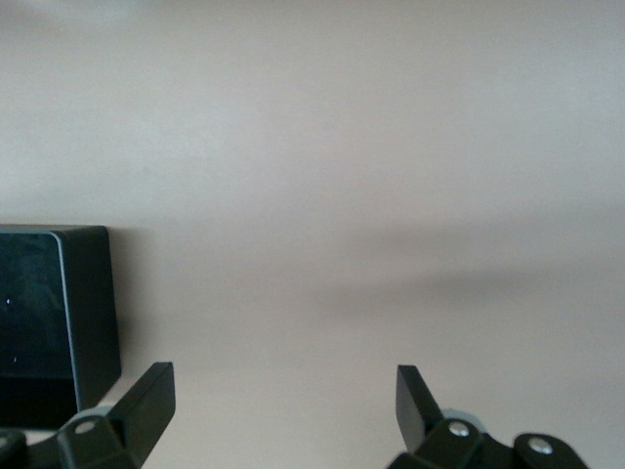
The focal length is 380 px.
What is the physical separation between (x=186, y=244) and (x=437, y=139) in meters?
0.349

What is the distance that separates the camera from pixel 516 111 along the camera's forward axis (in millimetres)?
452

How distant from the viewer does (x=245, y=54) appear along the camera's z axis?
461 mm

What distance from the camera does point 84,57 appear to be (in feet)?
1.551

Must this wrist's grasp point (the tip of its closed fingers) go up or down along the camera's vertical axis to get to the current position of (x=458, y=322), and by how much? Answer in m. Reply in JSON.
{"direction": "down", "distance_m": 0.055}

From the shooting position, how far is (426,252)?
1.588 ft

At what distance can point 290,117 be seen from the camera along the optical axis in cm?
46.9

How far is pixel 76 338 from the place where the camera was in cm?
42.1

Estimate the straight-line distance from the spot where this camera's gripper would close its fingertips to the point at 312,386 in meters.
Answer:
0.387

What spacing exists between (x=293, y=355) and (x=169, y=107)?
1.189ft

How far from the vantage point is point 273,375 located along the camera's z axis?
0.523 metres

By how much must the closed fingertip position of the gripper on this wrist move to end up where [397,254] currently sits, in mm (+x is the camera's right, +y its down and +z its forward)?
(117, -36, 323)

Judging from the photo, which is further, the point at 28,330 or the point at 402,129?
the point at 28,330

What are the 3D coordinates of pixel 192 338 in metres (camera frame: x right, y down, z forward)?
(-0.169, 0.142, 0.522)

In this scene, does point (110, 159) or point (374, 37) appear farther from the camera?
point (110, 159)

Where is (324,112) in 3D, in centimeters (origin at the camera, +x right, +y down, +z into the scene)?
(1.2, -15.2, 46.6)

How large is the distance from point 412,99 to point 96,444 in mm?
456

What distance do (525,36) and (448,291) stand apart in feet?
1.046

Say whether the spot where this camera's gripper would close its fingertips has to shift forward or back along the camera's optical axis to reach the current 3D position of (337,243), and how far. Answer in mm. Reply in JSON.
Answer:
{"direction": "forward", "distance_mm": 326}

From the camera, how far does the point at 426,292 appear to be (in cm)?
49.2

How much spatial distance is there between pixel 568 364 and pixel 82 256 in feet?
2.061

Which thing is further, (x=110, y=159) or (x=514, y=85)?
(x=110, y=159)

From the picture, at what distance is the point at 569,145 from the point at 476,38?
17.1cm

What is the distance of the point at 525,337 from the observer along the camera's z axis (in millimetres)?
493

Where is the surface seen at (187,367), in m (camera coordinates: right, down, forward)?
(-0.179, 0.185, 0.529)
